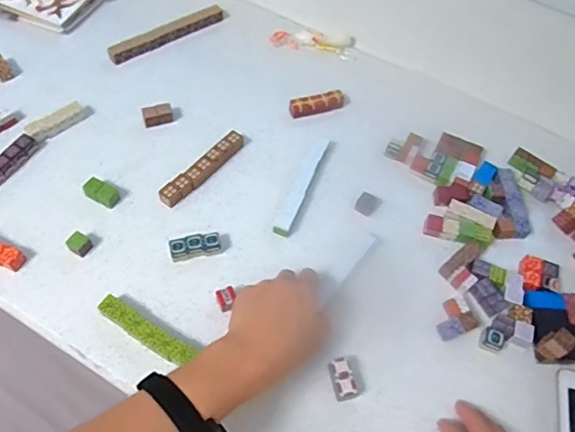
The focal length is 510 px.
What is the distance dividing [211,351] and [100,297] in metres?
0.207

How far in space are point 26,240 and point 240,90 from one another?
387 millimetres

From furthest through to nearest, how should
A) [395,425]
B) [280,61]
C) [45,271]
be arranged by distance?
[280,61], [45,271], [395,425]

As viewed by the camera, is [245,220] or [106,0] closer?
[245,220]

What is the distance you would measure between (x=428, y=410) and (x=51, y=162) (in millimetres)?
586

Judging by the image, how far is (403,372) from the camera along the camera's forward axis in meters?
0.571

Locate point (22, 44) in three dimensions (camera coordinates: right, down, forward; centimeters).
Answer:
(-43.9, -28.5, 84.7)

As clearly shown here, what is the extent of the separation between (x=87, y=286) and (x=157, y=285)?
83 mm

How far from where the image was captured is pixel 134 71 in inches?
32.69

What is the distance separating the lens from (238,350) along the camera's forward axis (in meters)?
0.459

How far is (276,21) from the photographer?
0.895 meters

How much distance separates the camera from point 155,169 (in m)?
0.725

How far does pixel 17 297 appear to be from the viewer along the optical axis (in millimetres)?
617

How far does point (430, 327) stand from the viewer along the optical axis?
1.964 feet

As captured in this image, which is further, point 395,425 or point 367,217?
point 367,217

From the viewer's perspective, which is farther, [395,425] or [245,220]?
[245,220]

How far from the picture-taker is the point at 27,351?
2.949 ft

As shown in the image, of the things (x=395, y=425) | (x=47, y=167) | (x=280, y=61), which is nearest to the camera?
(x=395, y=425)

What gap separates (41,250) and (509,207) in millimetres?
614

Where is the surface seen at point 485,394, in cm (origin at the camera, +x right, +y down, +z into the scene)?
(22.0, 19.9, 56.7)

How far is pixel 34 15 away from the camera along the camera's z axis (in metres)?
0.864

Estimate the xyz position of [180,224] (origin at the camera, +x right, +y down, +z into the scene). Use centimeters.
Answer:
(-14.0, 1.1, 67.2)

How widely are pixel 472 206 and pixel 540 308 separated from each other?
0.506 ft
